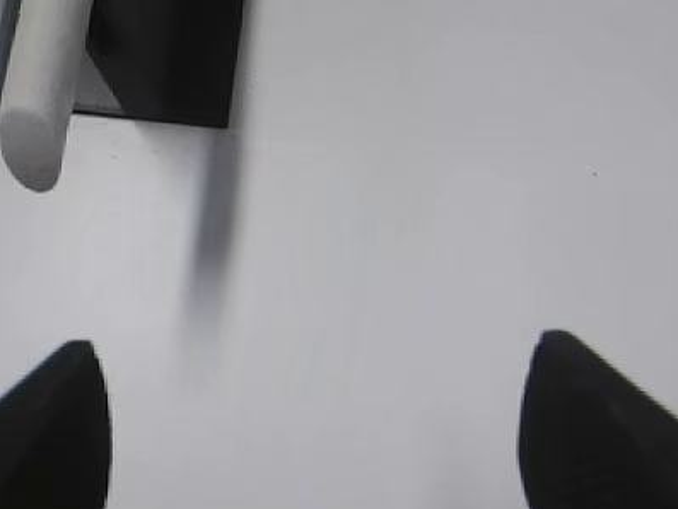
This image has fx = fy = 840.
Pixel (14, 380) — depth? Round it.
Approximately 38 centimeters.

Quick one: depth of pixel (407, 40)? Round it.
Approximately 41 centimeters.

Looking at this photo, what's the depth of pixel (103, 366)? Round it.
Approximately 38 centimeters.

What's the range from the camera to pixel (315, 310)? Round it.
Approximately 39 centimeters.

